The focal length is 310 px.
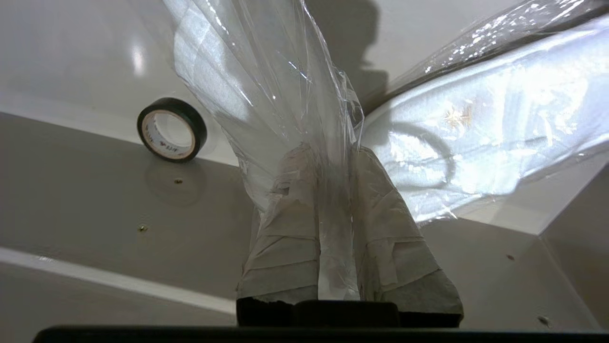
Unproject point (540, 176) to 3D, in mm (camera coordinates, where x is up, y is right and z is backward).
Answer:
(-3, 189, -245)

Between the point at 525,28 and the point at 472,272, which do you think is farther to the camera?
the point at 472,272

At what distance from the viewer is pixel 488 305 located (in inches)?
9.82

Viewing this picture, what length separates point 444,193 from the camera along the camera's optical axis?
0.256m

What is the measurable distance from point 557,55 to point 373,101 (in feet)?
0.395

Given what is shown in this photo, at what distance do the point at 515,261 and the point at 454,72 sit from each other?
0.637 feet

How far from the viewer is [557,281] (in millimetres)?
275

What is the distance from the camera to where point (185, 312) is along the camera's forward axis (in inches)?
8.05

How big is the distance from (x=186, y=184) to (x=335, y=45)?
7.02 inches

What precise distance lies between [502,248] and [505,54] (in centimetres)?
18.8

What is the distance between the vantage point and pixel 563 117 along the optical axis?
0.712 feet

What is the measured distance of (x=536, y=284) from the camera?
27.0cm

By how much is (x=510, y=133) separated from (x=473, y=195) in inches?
2.25

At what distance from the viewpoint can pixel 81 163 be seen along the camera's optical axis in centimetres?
28.0

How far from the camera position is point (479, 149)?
234mm

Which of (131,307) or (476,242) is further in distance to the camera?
(476,242)

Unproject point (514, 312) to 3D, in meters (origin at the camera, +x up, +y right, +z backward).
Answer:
(-0.114, 0.169, -0.247)

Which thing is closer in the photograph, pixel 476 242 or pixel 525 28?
pixel 525 28

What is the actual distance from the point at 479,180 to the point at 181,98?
0.851 ft

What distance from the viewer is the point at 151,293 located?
0.207 metres

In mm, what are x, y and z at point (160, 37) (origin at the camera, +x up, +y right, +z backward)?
(107, -116, -241)
